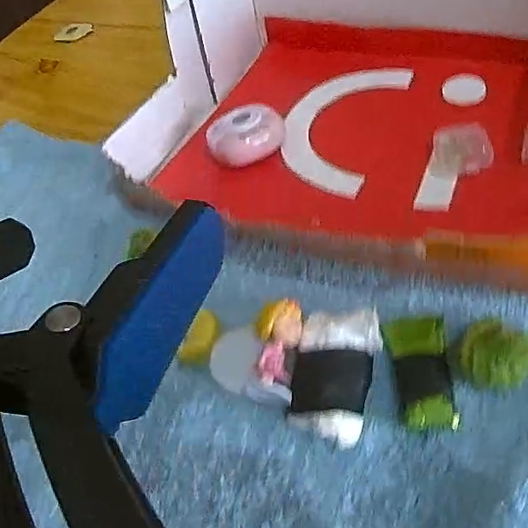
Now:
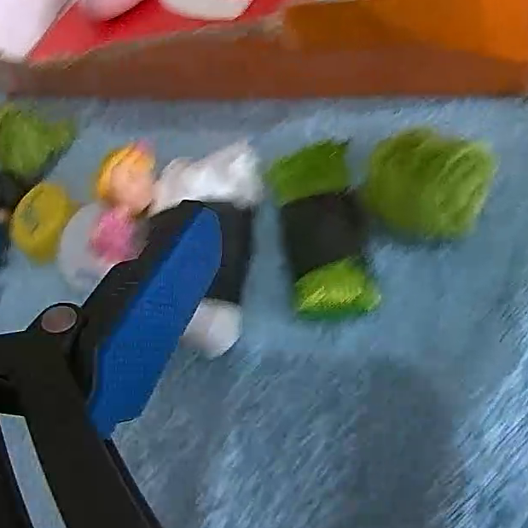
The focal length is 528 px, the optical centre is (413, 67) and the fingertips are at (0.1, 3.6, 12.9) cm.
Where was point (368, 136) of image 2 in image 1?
[456, 315]
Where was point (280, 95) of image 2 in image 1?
[387, 269]
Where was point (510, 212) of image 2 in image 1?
out of view
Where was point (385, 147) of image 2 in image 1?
[473, 332]
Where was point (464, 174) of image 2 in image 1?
[521, 353]
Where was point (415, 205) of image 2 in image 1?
[489, 369]
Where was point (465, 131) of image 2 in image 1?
[523, 323]
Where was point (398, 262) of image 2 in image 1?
[470, 400]
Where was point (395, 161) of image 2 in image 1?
[480, 343]
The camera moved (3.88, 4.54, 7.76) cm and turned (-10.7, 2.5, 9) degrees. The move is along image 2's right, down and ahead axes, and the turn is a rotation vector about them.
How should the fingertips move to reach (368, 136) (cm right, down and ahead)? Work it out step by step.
Same point in image 1: (456, 315)
Lens distortion: too large to triangulate
Estimated depth: about 16.9 cm
Right of the camera = (x - centre x) * depth / focal length = (368 - 413) * 16.9 / 528 = -1.4 cm
Down from the camera = (y - centre y) * depth / focal length = (136 - 67) * 16.9 / 528 = 2.2 cm
Offset = (right, down, depth) - fingertips = (-1.4, 2.2, 16.9) - (0.1, 3.6, 12.9) = (-1.5, -1.4, 4.0) cm
If I closed now, would that point be between the fingertips? no
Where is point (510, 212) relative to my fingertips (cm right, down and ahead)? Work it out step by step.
Same point in image 1: out of view, so can't triangulate
Estimated depth: about 14.3 cm
Right of the camera: about 2.7 cm
Down from the camera: about 4.1 cm
Offset = (right, down, depth) - fingertips = (2.7, 4.1, 14.3) - (0.1, 3.6, 12.9) = (2.6, 0.5, 1.4) cm
If I closed now, would that point be between the fingertips? maybe
